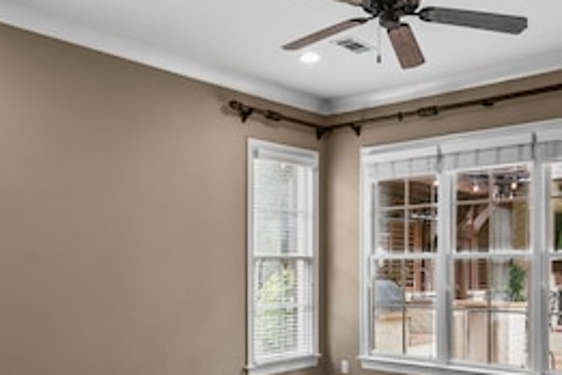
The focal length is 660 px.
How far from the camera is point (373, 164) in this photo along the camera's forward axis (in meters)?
6.04

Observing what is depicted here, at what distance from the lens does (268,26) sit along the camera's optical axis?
4.60 metres

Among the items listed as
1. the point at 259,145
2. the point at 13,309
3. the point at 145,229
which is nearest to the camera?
the point at 13,309

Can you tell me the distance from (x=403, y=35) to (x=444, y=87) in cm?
253

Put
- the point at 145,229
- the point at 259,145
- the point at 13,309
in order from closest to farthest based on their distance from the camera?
the point at 13,309, the point at 145,229, the point at 259,145

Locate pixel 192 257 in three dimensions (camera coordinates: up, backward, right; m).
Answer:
(-0.56, -5.14, -0.67)

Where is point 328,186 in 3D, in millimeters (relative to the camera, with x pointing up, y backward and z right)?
(-11, -6359, 470)

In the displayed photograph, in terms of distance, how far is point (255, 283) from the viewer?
18.3 feet

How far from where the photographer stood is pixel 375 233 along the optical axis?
19.7 feet

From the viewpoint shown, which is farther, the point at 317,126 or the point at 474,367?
the point at 317,126

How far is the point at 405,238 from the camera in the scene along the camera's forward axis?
583 centimetres

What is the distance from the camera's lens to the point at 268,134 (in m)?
5.86

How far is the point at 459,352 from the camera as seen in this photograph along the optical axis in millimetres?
5340

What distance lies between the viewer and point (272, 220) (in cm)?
586

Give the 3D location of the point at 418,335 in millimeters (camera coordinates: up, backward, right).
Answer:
(-1309, -5635, 1225)

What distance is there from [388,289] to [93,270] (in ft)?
8.64

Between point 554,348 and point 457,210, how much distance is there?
1.39 m

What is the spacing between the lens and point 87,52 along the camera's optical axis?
15.4 feet

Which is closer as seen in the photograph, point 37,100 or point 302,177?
point 37,100

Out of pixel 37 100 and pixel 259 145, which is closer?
pixel 37 100

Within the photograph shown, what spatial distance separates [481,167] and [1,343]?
3704 millimetres

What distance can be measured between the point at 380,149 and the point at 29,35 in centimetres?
297

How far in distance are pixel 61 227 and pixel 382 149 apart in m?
2.86
